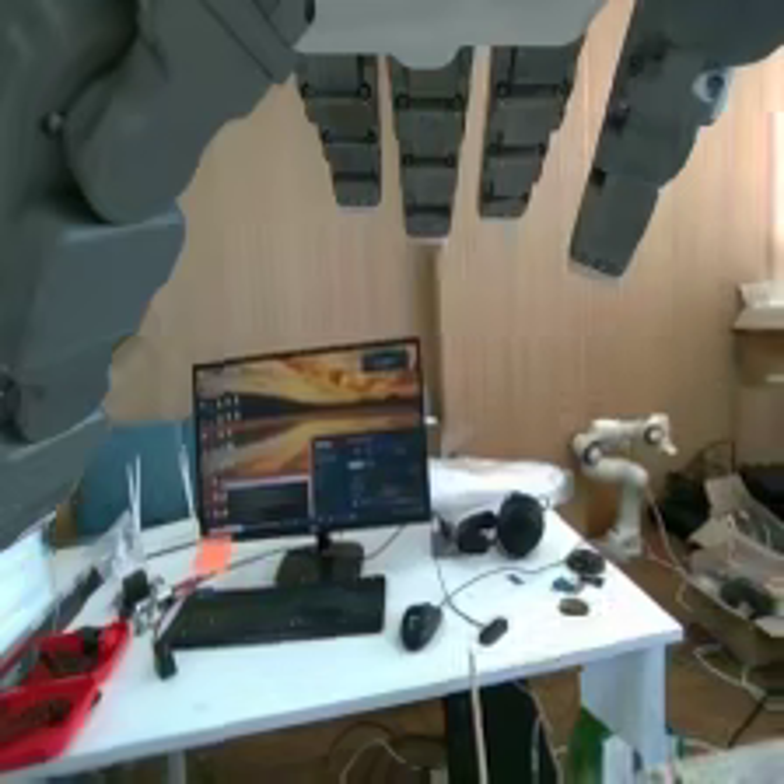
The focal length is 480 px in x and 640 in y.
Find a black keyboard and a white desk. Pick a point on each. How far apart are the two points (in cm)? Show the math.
Black keyboard: at (281, 610), depth ~ 96.0 cm
White desk: at (334, 670), depth ~ 81.4 cm
Difference across the image ~ 12.7 cm
Depth difference = 96.0 - 81.4 = 14.6 cm
Total distance = sqrt(difference across the image**2 + depth difference**2) = sqrt(12.7**2 + 14.6**2) = 19.4 cm
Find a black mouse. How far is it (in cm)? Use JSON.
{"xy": [418, 624], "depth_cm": 84.9}
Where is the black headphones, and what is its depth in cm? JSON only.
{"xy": [519, 523], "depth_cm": 108.3}
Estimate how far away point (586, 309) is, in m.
2.70
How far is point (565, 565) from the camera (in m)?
1.04
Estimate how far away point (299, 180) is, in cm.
259.8
